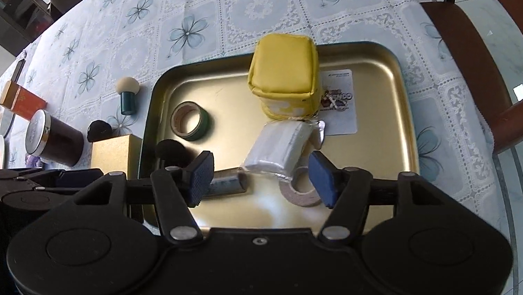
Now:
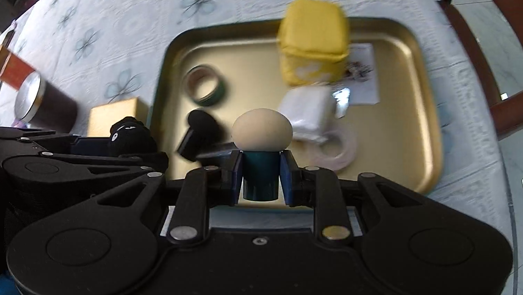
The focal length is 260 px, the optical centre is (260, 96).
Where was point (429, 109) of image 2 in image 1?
[410, 136]
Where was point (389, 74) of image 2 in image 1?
[370, 100]
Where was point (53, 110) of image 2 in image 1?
[60, 144]
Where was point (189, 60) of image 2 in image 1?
[177, 95]
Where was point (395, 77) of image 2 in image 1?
[377, 103]
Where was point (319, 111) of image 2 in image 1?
[288, 149]
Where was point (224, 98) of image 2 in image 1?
[209, 131]
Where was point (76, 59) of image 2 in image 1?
[80, 93]
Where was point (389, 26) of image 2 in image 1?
[370, 49]
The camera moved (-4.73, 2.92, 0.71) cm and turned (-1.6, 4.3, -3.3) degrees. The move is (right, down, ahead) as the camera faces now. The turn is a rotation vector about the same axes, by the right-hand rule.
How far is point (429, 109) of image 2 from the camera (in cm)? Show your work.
Match in image 1: (410, 136)
Lens distortion: too large to triangulate
Depth ≈ 23.1 cm
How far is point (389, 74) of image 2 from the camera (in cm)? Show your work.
Match in image 1: (370, 100)
Lens distortion: too large to triangulate
Depth ≈ 27.5 cm
